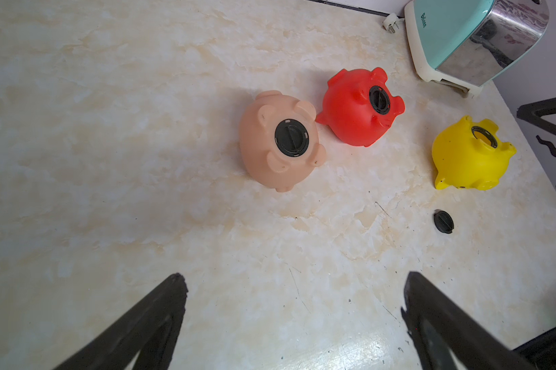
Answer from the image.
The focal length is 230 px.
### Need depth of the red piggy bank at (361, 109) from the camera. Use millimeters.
It's about 326 millimeters away.

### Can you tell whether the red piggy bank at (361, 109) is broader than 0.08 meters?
Yes.

